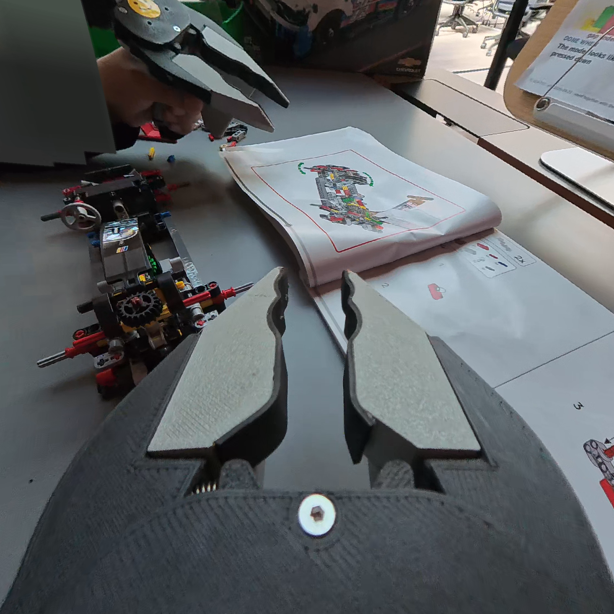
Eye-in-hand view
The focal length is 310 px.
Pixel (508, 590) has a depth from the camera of 4.2 centimetres.
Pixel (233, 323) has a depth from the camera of 10.0 centimetres.
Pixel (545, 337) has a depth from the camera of 20.6 centimetres.
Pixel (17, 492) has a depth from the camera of 15.6 centimetres.
